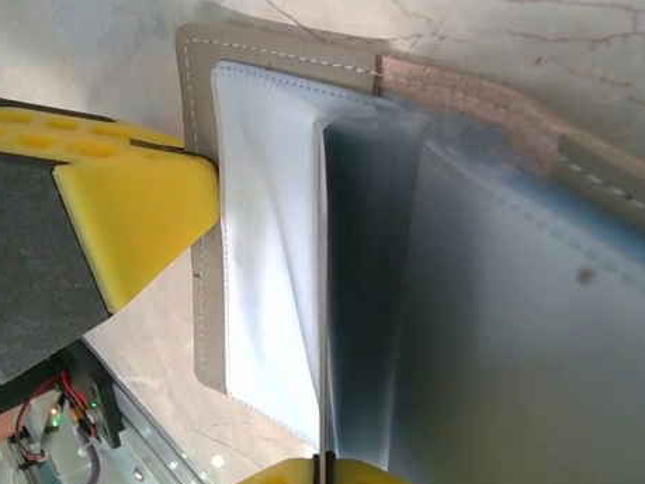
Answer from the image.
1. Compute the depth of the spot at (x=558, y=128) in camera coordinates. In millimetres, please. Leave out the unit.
77
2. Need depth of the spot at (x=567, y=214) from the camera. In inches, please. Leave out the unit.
3.0
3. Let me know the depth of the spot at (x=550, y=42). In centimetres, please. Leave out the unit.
7.5
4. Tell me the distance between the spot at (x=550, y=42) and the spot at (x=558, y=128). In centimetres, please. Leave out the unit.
1.1
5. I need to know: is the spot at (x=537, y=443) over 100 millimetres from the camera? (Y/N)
N
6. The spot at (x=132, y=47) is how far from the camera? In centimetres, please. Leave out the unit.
16.3
